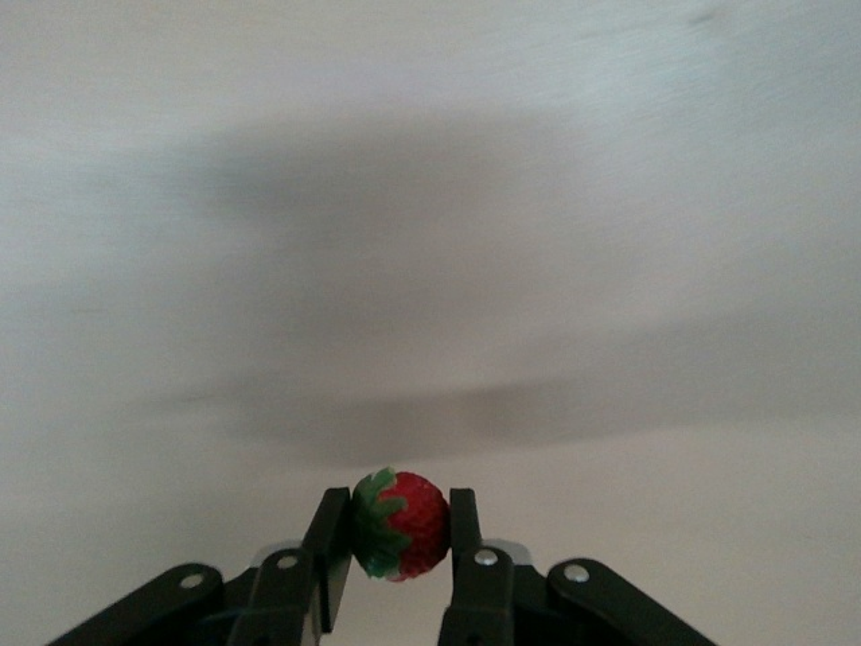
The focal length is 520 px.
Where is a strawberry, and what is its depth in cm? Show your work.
Location: (398, 510)
Edges: (400, 473), (400, 580)
Size in pixels = 580 - 473 = 107 px
True size ≈ 3.0 cm
Distance from the camera = focal length · true size / size in pixels = 520 · 3.0 / 107 = 14.6 cm
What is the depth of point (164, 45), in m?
0.174
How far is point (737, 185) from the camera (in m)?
0.174
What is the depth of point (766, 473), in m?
0.214
